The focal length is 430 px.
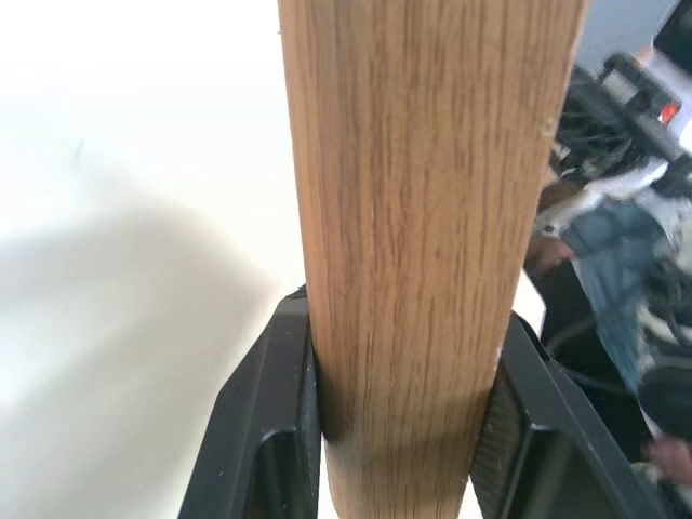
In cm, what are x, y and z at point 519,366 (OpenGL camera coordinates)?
(2.6, -1.6, -6.3)

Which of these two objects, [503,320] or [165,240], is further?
[165,240]

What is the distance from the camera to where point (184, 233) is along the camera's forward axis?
0.639 ft

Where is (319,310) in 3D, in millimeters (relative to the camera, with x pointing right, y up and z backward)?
(-4, -7, -62)

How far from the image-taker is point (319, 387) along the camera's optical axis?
7.0cm

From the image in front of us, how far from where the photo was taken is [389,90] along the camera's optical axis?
0.048 m

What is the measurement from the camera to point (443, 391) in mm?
63

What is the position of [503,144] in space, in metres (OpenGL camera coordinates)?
(0.019, 0.014, -0.050)

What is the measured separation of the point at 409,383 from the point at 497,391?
0.045 ft

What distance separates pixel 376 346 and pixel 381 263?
13mm

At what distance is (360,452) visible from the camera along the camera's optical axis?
71mm

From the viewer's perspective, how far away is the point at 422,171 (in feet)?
0.166

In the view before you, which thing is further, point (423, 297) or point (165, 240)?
point (165, 240)

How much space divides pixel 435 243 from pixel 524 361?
0.026 metres

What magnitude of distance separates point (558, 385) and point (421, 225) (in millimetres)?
32

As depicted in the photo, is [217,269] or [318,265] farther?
[217,269]

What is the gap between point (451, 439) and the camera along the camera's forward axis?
69mm

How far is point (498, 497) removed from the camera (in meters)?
0.063

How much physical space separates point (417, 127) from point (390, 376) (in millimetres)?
35

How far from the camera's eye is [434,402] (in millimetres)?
64
